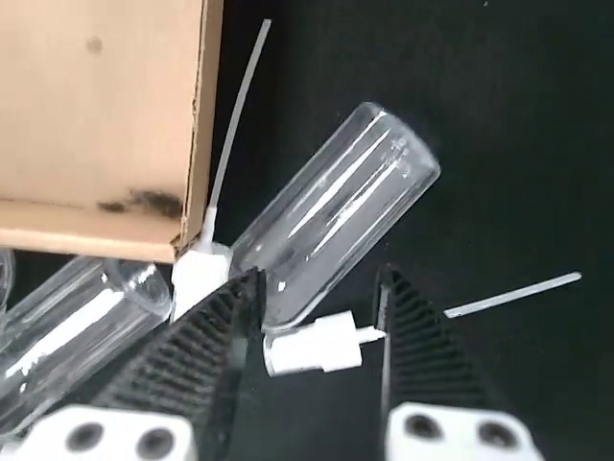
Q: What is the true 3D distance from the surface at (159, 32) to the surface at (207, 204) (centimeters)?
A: Roughly 7.2 cm
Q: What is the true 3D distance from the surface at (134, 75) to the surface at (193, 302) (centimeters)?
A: Roughly 9.7 cm
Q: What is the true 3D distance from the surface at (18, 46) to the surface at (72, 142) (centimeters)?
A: Roughly 4.4 cm
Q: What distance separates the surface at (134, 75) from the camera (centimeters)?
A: Roughly 18.1 cm
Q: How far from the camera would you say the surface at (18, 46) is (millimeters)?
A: Roughly 179 mm
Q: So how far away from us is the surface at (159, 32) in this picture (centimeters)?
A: Roughly 17.9 cm
